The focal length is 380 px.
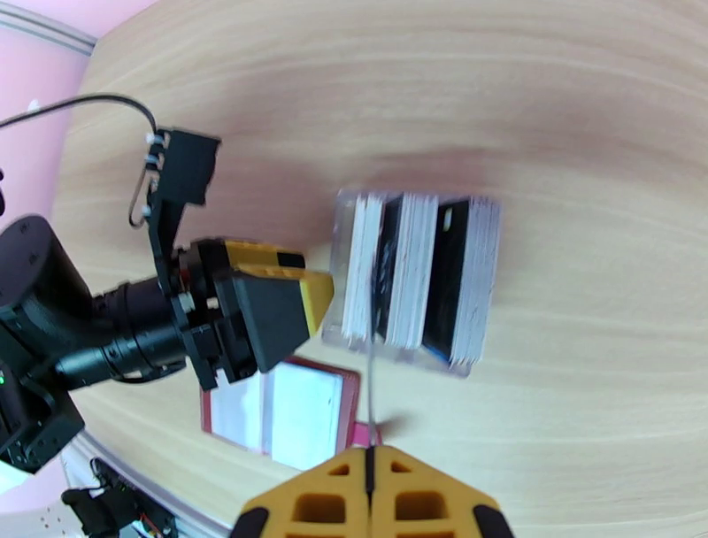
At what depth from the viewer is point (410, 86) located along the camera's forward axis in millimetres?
270

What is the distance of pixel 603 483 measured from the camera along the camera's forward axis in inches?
8.91

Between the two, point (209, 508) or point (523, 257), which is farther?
point (209, 508)

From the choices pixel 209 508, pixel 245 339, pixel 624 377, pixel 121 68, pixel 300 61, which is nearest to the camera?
pixel 245 339

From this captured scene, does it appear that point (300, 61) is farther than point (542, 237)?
Yes

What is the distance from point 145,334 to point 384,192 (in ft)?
0.643

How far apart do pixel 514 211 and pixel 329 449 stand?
239 mm

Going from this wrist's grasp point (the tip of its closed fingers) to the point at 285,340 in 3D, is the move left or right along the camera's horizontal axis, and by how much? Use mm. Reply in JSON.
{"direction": "left", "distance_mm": 48}

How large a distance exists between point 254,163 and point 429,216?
0.612ft

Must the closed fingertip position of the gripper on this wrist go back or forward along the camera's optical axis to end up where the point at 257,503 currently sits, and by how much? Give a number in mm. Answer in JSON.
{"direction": "back", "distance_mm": 28}

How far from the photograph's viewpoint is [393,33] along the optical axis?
271 millimetres

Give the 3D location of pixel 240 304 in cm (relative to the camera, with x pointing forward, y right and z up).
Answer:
(19.0, -6.7, -1.4)

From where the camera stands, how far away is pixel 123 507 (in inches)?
14.09

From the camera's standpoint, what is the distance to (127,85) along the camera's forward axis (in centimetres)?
38.2

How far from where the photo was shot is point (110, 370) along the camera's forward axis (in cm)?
18.0

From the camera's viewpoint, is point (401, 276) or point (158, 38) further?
point (158, 38)

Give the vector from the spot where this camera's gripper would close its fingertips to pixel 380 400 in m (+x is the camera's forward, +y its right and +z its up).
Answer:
(0.194, 0.009, -0.047)

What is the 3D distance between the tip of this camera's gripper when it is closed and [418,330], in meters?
0.122

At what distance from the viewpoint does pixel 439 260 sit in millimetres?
212

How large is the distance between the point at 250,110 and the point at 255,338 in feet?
0.757

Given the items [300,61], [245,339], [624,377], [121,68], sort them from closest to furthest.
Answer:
[245,339] → [624,377] → [300,61] → [121,68]

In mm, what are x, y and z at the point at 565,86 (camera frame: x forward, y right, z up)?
(231, 158, 152)

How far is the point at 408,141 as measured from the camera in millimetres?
272

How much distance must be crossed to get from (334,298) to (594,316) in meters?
0.190

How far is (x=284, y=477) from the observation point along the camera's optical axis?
31.4 centimetres

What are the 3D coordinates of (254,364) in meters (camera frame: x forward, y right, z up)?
(0.207, -0.065, -0.050)

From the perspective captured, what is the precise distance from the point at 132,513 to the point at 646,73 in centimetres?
79.9
